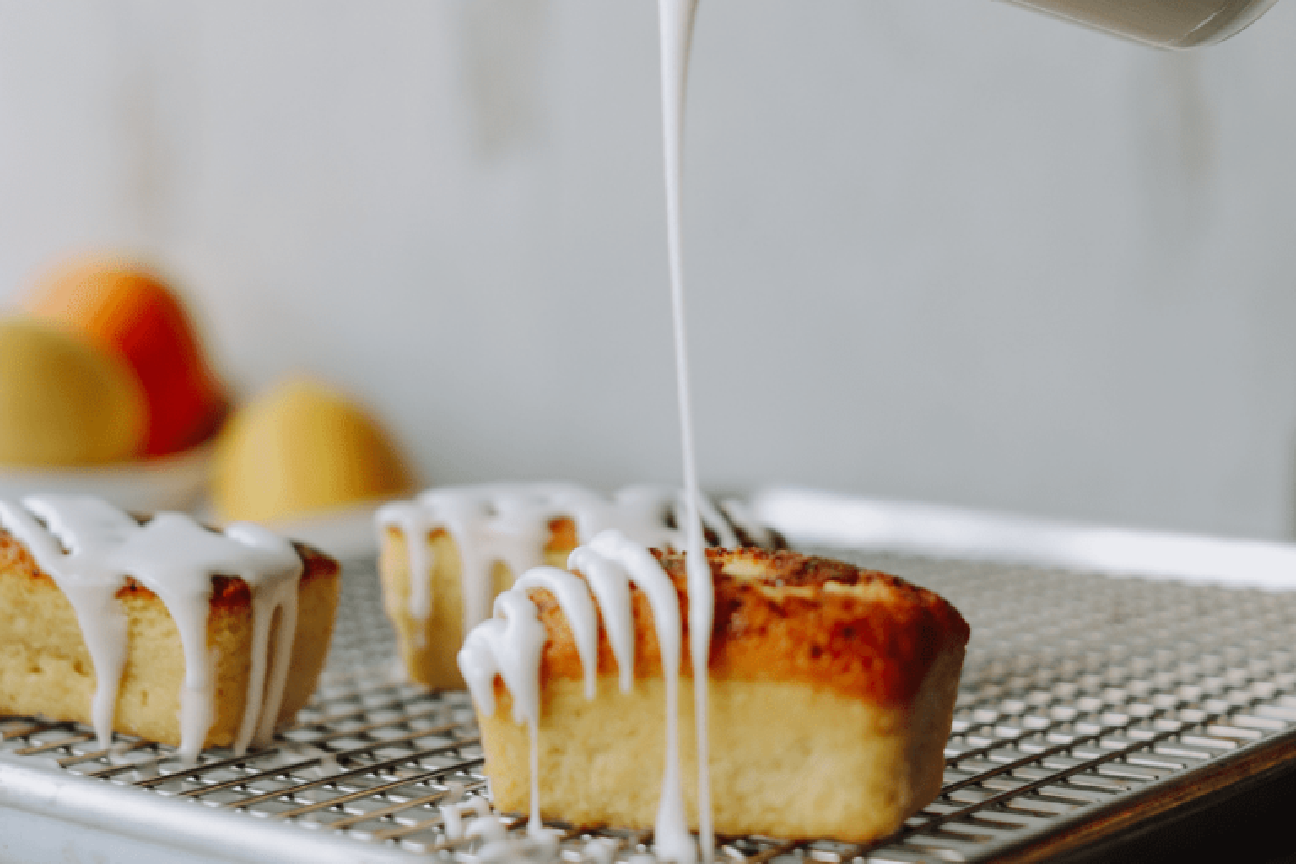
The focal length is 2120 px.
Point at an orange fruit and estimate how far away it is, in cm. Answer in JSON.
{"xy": [139, 341], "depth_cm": 75.5}
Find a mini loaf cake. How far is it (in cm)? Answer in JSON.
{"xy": [770, 694], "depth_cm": 36.5}
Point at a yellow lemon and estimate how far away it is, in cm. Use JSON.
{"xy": [302, 456], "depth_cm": 70.2}
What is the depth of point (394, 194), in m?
0.783
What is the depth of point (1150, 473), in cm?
60.3
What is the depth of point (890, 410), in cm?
65.5
